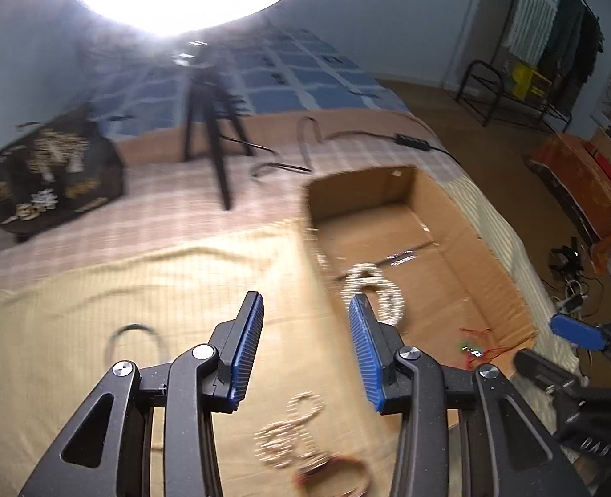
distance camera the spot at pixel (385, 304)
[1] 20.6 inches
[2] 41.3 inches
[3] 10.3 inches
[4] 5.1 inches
[3]
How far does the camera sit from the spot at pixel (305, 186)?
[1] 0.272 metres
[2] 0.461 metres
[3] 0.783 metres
[1]
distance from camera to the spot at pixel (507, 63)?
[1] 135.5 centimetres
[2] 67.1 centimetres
[1]
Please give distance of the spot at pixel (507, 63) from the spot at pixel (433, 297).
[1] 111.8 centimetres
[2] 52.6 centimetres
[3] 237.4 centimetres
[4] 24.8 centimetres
[3]
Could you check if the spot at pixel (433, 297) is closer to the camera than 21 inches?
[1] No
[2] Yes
[2]
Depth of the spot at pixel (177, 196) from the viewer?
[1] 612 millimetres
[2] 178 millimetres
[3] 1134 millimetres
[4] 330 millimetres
[4]
